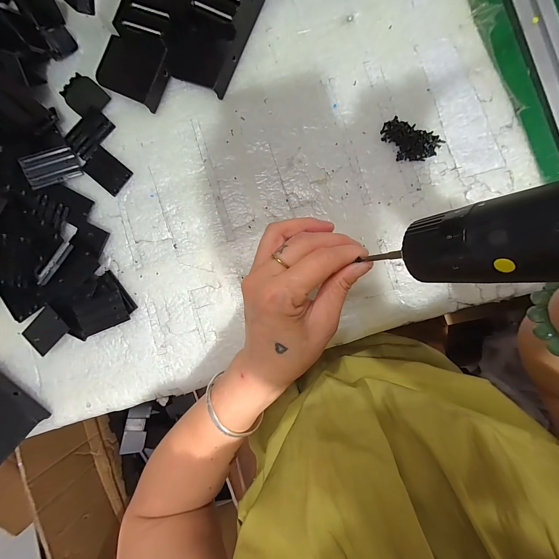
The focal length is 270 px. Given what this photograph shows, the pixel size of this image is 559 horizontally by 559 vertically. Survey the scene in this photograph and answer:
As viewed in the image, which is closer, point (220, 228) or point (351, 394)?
point (351, 394)

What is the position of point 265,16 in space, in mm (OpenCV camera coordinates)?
(-16, -300, 306)

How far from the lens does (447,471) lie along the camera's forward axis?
0.159 meters

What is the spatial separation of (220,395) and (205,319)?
0.105 m

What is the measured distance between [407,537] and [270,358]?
11.7cm

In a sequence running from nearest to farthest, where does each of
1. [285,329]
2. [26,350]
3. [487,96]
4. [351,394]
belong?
1. [285,329]
2. [351,394]
3. [487,96]
4. [26,350]

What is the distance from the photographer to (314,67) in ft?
0.991

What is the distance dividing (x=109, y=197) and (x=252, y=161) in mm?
171

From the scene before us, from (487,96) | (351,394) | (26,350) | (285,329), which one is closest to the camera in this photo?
(285,329)

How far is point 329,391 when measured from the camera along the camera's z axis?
0.267 metres

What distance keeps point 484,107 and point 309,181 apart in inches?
7.86

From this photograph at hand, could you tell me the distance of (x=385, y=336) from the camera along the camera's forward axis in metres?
0.409

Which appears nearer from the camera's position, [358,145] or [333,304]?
[333,304]

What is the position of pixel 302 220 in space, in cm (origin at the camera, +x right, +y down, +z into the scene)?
(1.7, -4.5, 20.1)

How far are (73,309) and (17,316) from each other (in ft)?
0.217

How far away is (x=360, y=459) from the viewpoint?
0.598ft

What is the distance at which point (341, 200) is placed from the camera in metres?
0.296

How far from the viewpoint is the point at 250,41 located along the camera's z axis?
1.006ft

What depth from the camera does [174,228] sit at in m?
0.306

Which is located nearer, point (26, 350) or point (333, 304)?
point (333, 304)

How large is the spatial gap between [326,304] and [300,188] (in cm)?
16.7

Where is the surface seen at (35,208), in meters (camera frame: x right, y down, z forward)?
(-0.277, -0.080, 0.303)

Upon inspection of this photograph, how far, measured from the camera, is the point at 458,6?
29.4cm
